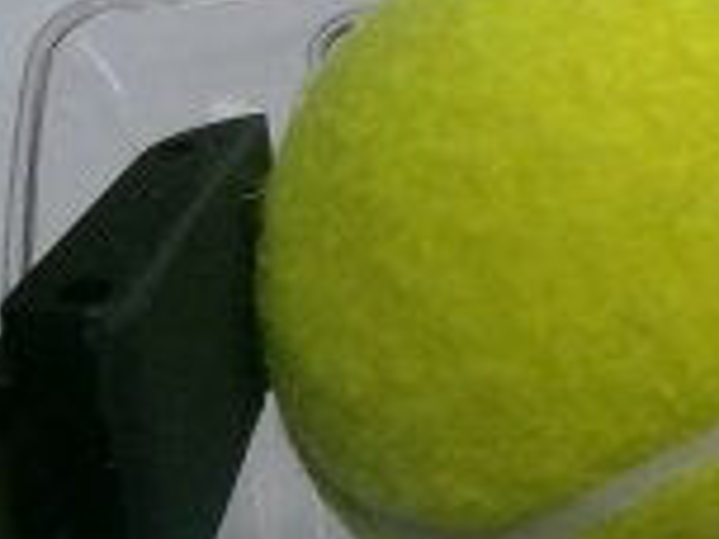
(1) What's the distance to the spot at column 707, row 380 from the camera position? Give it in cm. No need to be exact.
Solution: Around 7 cm.
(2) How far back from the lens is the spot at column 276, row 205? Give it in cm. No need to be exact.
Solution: Around 10 cm.
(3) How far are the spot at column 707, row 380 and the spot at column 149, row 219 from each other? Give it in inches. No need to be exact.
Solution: Around 2 in.
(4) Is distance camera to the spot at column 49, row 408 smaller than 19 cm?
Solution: Yes.
